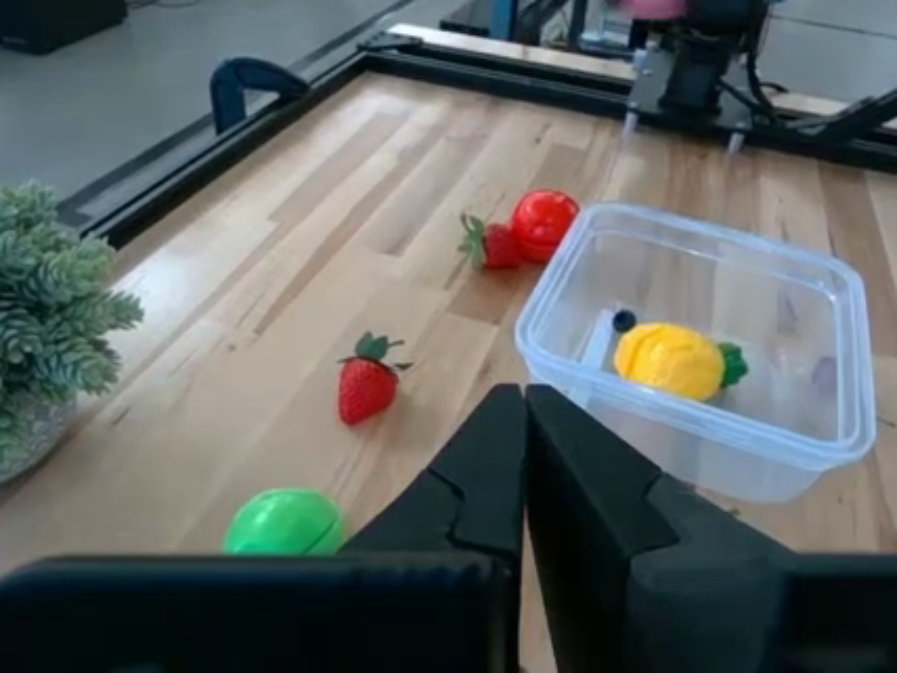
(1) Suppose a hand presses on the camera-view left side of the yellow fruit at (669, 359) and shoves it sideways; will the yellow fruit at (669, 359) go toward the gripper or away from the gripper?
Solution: away from the gripper
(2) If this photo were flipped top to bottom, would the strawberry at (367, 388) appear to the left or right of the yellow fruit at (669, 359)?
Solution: left
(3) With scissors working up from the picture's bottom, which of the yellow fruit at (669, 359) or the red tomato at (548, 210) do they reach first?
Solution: the yellow fruit
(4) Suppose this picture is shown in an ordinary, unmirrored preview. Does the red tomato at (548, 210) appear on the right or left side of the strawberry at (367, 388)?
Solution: right
